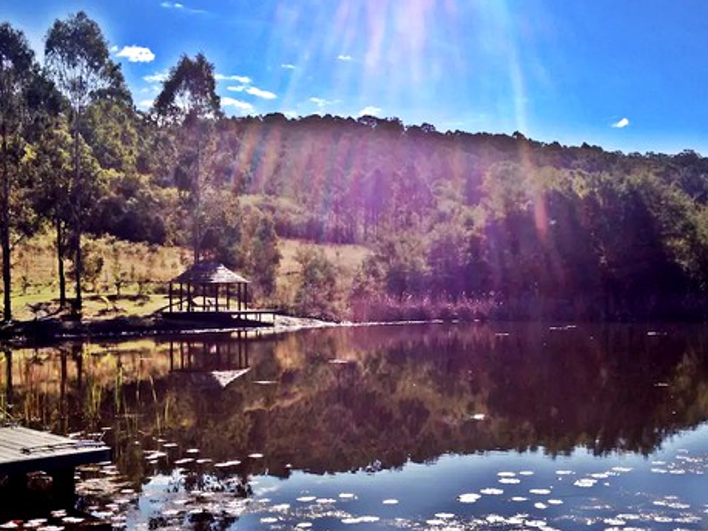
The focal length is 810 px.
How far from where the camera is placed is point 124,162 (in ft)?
225

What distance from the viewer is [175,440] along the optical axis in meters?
14.4

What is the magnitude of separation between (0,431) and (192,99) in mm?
40064

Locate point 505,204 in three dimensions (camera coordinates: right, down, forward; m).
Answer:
(10.47, -4.19, 56.32)

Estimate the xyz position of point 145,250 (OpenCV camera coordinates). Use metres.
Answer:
(-14.45, -0.98, 57.16)

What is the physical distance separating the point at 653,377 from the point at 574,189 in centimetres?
3516

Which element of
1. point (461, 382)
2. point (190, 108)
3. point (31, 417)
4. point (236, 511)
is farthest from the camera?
point (190, 108)

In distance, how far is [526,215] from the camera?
183 feet

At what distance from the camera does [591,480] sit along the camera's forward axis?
37.5 ft

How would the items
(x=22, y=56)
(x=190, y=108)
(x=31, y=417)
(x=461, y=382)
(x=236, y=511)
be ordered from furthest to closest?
(x=190, y=108)
(x=22, y=56)
(x=461, y=382)
(x=31, y=417)
(x=236, y=511)

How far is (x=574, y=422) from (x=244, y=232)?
39.5 metres

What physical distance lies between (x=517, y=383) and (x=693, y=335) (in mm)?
21329

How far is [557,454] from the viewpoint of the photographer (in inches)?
523

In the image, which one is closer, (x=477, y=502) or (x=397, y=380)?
(x=477, y=502)

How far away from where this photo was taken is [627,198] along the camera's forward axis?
182 ft

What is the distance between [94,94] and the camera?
44.7 metres

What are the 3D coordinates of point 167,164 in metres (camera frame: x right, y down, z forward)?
(-12.54, -6.75, 55.66)

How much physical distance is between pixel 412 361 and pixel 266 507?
1778 cm

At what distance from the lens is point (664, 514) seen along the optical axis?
9.72 metres

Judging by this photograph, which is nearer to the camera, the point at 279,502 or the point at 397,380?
the point at 279,502

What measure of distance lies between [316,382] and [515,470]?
10.9m

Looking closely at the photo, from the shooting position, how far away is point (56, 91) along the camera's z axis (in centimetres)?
4517

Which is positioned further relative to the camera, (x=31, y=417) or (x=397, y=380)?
(x=397, y=380)
